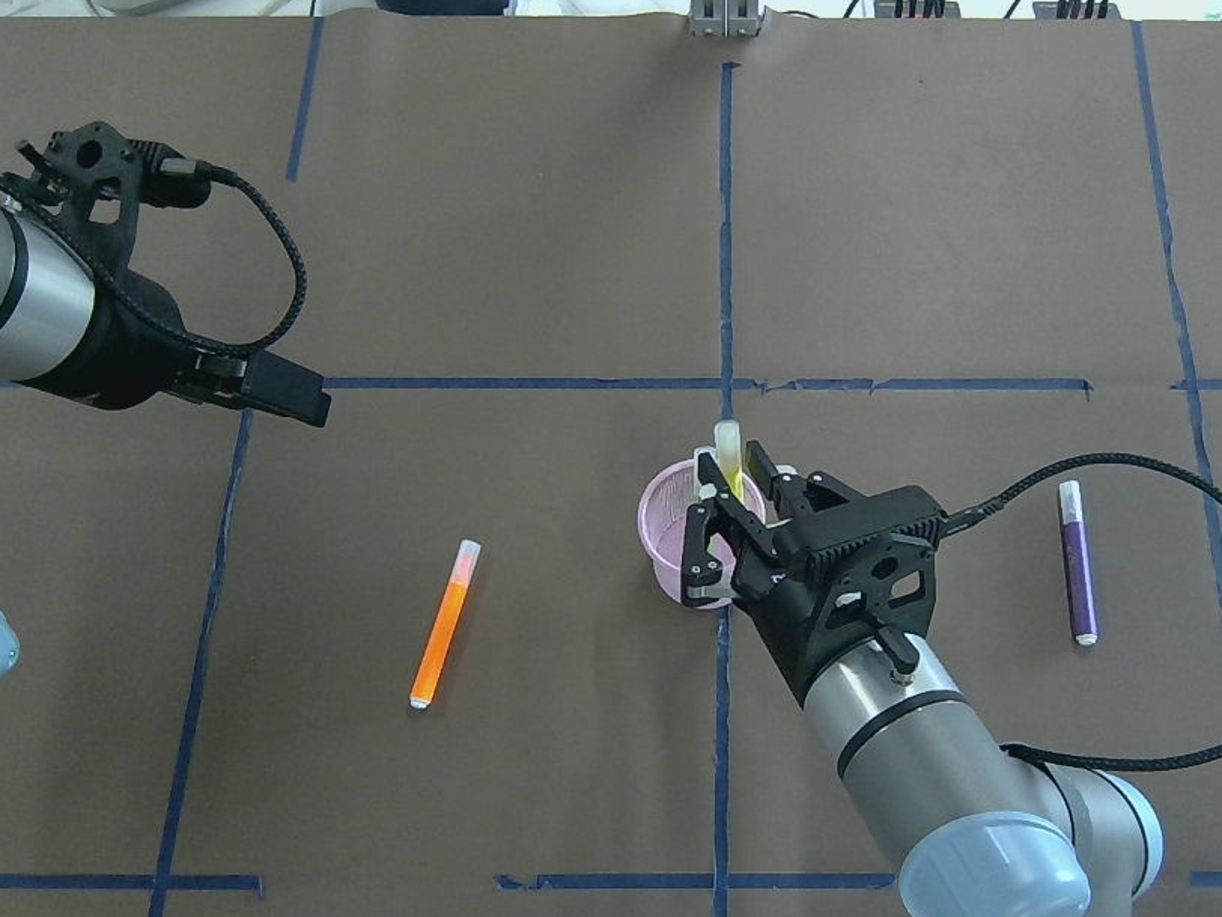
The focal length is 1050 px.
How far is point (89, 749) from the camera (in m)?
0.786
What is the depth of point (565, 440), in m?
0.883
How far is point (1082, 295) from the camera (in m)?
0.934
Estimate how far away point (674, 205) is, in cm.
96.7
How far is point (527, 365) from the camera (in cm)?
90.3
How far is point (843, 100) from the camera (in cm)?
100.7
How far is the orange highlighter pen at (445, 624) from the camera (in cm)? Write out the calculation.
Actual size: about 13.8 cm
Edge pixels: (417, 710), (473, 539)
Size in the image = sqrt((473 - 417)^2 + (710 - 539)^2) = 180 px
Distance = focal length * actual size / size in the image = 1050 * 13.8 / 180 = 80.5 cm
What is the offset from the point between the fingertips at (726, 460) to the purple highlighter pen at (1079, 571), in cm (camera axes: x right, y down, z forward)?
27.7, 8.1, 15.4
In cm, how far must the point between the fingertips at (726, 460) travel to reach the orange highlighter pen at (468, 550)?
26.9
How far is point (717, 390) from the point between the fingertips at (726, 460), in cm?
22.6
